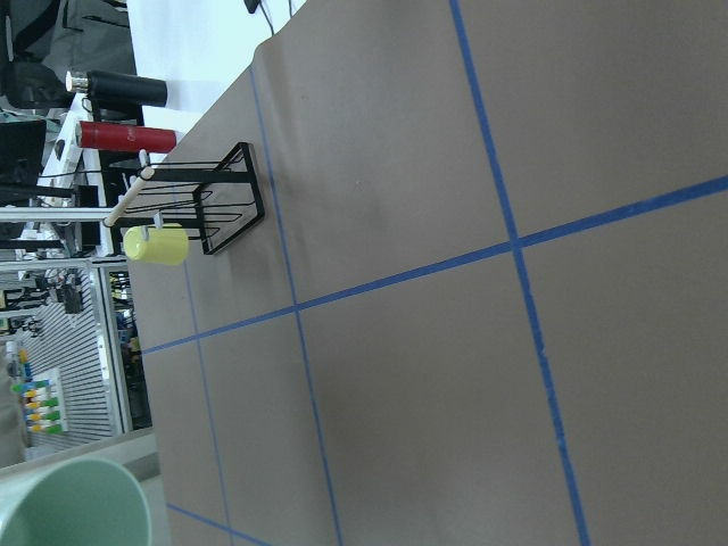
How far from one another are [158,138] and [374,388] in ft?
3.20

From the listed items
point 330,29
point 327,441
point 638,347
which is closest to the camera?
point 638,347

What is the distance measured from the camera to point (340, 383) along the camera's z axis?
73.1 cm

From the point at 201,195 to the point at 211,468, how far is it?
575 millimetres

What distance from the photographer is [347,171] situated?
678 millimetres

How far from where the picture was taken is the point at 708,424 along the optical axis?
0.38 meters

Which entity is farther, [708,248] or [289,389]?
[289,389]

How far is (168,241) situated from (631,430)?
2.453 feet

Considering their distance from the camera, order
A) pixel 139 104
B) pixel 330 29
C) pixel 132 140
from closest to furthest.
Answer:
pixel 330 29 < pixel 132 140 < pixel 139 104

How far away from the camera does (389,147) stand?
61.5 cm

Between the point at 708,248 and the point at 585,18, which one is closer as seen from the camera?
the point at 708,248

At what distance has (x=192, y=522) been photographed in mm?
1220

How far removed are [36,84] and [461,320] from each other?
223.4cm

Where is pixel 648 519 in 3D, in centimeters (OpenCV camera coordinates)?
(22.9, 20.0, 42.1)

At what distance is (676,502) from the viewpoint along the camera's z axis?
40.4 centimetres

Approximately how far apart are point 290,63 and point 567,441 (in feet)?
2.00

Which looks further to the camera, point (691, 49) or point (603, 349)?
point (603, 349)

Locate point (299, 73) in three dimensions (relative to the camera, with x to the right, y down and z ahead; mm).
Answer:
(-91, -279, 741)

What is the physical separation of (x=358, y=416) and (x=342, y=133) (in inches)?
14.78

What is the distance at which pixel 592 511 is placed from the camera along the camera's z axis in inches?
18.02

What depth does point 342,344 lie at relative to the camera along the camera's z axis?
0.72 m

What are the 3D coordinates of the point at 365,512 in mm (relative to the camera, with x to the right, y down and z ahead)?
(2, 327, 711)

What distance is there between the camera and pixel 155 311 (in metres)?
1.30
